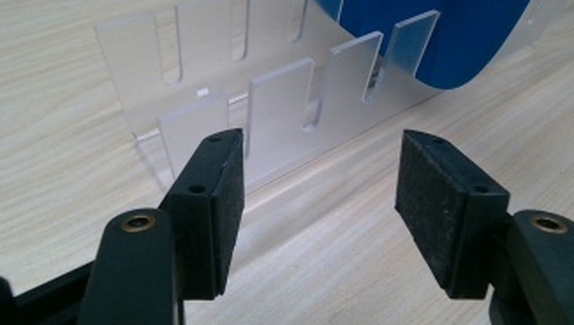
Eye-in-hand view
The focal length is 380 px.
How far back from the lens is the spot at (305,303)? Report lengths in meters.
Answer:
About 0.157 m
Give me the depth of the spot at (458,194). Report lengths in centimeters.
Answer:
About 7.7 cm
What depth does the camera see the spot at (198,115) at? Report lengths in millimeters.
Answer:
About 136 mm
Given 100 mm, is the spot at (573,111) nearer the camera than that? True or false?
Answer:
False
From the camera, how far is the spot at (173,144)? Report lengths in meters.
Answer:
About 0.137 m
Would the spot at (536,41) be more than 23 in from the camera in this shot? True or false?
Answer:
False
